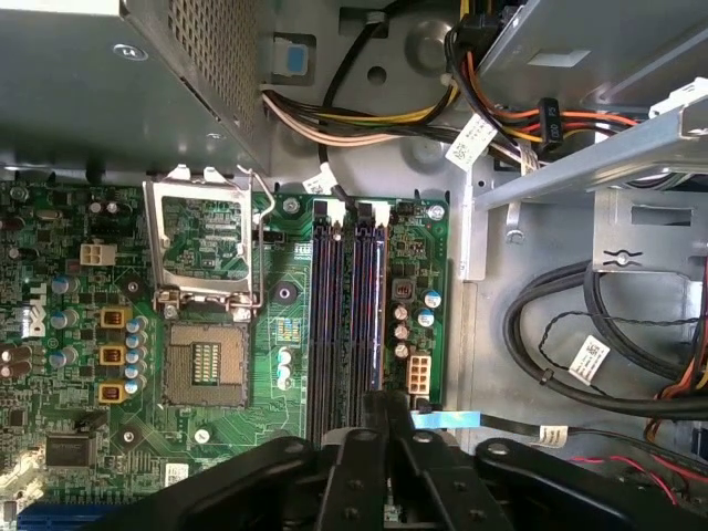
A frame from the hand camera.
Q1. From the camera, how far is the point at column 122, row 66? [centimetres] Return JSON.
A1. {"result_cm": 9.6}

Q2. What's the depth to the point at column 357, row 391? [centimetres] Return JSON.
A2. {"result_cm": 21.5}

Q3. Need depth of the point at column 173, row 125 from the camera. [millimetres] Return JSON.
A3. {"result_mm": 139}

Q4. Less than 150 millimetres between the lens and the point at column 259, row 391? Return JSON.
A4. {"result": false}

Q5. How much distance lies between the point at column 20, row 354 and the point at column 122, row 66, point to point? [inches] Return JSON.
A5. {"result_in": 7.2}

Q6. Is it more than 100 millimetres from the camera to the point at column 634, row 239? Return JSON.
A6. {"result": true}

